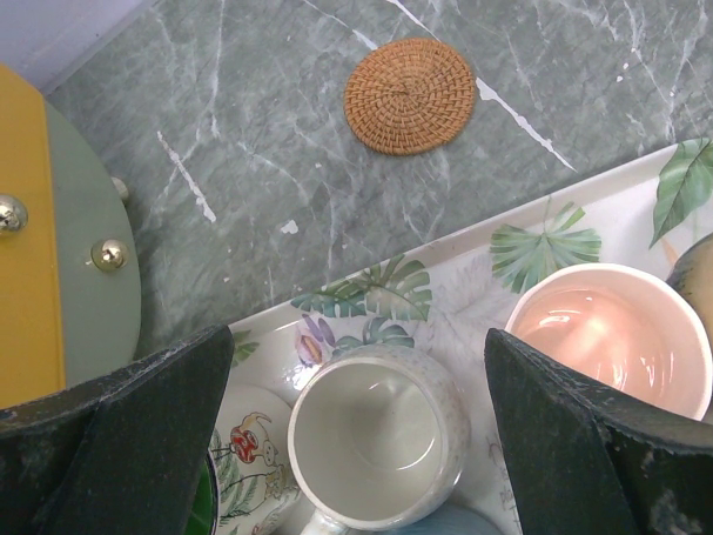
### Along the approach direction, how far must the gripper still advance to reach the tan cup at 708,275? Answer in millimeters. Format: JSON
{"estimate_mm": 59}

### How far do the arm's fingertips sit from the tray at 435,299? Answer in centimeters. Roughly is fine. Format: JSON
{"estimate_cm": 17}

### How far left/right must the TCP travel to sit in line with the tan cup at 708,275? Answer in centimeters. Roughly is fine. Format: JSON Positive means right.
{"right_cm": 15}

